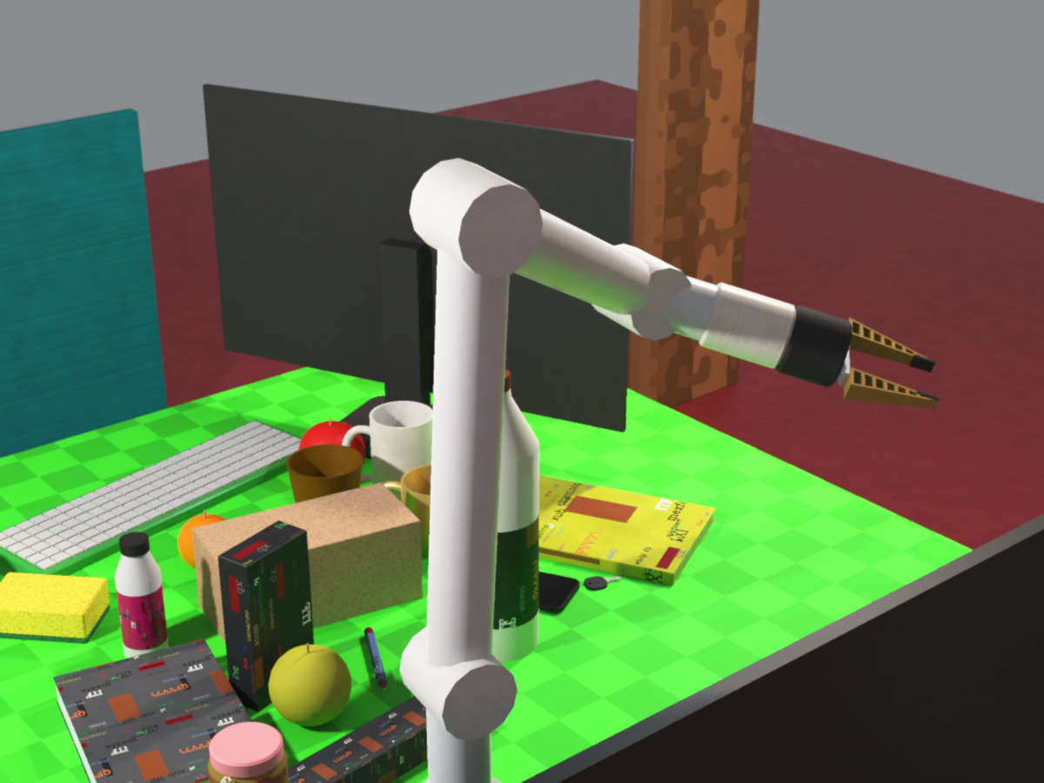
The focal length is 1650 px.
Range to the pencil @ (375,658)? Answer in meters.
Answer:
1.71
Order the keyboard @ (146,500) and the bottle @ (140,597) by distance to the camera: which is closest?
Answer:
bottle
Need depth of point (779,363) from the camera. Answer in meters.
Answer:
1.57
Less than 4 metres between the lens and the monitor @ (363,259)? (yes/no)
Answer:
yes
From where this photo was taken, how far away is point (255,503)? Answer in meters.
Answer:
2.05
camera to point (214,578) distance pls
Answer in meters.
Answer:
1.74
